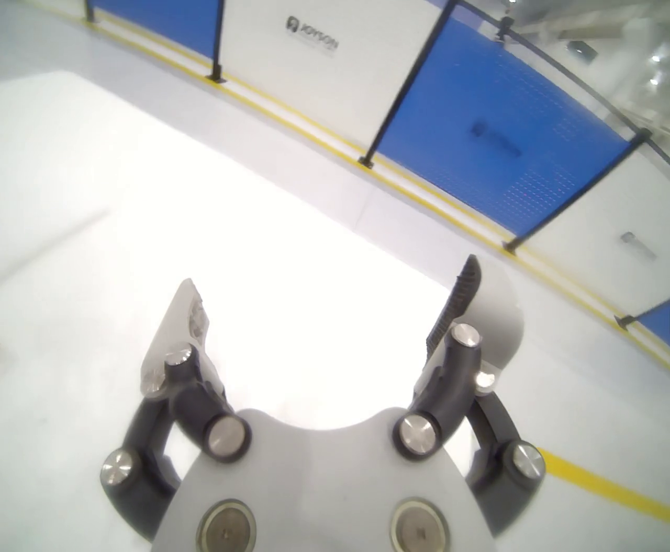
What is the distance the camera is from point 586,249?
6.485 feet

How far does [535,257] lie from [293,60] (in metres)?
2.601

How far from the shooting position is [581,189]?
1.719 m

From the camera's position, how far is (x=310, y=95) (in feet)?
6.452

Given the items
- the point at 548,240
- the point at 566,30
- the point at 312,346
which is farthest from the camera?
the point at 548,240

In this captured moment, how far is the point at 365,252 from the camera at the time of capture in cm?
47.1

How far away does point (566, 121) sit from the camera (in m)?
1.508

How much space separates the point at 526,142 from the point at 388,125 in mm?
969

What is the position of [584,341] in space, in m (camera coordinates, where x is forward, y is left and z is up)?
(1.733, -1.862, -0.566)

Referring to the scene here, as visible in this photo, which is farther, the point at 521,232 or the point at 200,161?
the point at 521,232

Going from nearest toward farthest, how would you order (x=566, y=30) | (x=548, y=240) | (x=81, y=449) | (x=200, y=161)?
(x=81, y=449) < (x=200, y=161) < (x=566, y=30) < (x=548, y=240)

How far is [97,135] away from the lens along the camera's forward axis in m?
0.404

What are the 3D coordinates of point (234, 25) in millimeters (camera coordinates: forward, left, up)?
(1795, 740, 1812)

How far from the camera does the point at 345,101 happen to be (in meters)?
1.901

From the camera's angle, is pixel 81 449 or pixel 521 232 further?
pixel 521 232

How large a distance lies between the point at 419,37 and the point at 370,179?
918 millimetres

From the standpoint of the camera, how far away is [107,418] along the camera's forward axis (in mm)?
209

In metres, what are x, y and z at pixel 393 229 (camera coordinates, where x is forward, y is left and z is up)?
(1.674, -0.411, 0.238)

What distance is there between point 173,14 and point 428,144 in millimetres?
2318

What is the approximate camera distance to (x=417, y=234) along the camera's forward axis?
5.684ft

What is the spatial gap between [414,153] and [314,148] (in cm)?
78.7

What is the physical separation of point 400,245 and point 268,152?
42.17 inches
